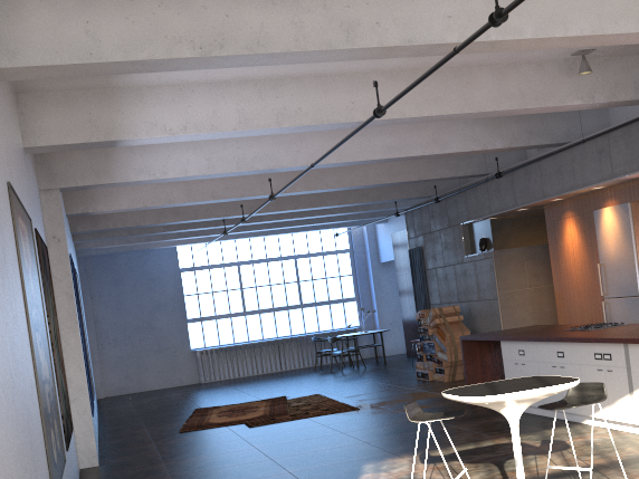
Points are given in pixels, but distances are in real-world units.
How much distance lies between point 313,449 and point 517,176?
5.94m

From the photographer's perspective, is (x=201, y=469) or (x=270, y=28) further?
(x=201, y=469)

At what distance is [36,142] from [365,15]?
3.83 metres

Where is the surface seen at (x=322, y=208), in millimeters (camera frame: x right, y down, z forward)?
(61, -594, 19335)

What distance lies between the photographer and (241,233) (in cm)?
2457

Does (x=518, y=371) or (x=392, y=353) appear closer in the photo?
(x=518, y=371)

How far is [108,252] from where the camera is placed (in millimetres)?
23849

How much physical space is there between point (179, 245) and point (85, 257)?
2.70 meters

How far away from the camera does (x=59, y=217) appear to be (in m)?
12.6

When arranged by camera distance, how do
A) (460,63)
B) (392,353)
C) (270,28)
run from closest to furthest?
(270,28) → (460,63) → (392,353)

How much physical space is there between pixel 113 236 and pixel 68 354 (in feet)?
25.6

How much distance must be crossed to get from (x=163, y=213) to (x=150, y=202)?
2866 millimetres

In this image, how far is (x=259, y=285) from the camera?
26.3 metres

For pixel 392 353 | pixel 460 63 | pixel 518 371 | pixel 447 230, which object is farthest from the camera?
pixel 392 353

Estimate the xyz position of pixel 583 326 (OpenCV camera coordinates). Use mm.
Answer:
(3175, 1040, 11664)

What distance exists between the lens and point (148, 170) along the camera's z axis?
12.8 m

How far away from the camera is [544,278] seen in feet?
53.9

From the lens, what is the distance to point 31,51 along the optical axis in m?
6.87

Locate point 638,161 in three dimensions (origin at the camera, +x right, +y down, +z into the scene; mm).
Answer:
(3799, -937, 11674)

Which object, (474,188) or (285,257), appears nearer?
(474,188)

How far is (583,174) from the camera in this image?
13.0 metres

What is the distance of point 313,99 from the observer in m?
10.3

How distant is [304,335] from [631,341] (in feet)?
57.6
